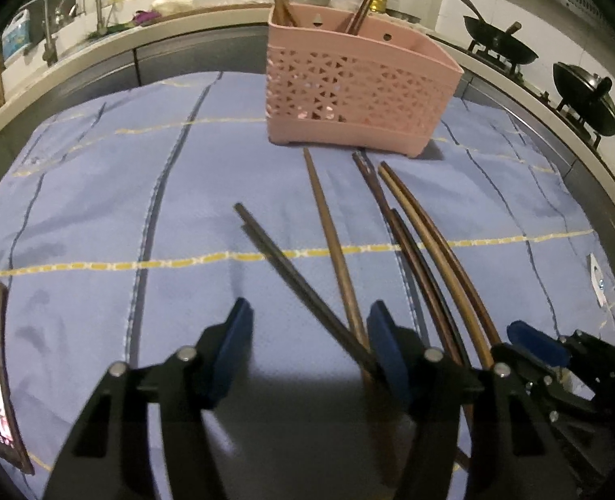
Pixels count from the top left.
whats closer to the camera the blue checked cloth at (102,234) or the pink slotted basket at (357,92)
blue checked cloth
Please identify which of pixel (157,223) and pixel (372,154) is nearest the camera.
pixel (157,223)
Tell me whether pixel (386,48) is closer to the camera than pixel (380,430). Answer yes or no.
No.
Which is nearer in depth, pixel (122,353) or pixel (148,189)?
pixel (122,353)
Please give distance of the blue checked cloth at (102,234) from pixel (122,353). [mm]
86
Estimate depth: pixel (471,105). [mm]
398
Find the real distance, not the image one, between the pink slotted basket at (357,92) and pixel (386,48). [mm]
45
